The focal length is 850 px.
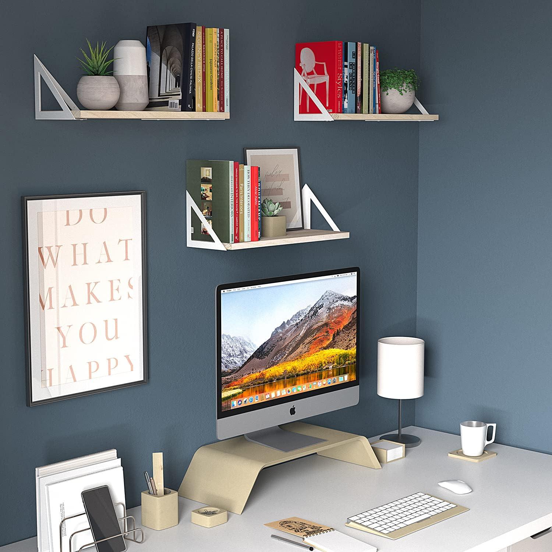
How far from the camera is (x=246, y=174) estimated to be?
2.41 meters

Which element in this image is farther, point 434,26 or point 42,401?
point 434,26

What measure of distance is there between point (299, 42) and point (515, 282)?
3.75ft

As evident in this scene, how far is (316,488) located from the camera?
2.59 meters

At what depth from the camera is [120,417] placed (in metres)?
2.42

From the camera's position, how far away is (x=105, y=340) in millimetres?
2348

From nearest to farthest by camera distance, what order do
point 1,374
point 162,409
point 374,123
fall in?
point 1,374, point 162,409, point 374,123

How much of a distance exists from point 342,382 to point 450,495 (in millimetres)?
523

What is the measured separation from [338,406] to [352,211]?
715 millimetres

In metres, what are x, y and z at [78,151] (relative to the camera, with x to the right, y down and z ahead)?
(-0.52, -0.33, 2.25)

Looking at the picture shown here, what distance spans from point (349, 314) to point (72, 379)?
1.00 meters

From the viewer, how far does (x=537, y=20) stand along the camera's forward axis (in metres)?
2.94

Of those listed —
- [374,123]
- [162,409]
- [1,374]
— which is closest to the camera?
[1,374]

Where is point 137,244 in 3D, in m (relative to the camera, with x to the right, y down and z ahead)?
(-0.39, -0.09, 2.40)

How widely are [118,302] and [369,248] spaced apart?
1121 millimetres

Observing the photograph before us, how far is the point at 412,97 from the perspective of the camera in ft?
9.80

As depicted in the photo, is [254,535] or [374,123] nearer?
[254,535]

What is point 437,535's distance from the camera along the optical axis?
7.34 ft

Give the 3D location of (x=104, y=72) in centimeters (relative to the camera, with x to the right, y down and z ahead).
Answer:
(-44, -52, 218)

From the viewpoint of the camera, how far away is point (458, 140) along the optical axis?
320 centimetres

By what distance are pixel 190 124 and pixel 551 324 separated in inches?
56.9

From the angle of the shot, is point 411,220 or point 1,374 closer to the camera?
point 1,374

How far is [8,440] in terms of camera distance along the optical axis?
7.13 ft
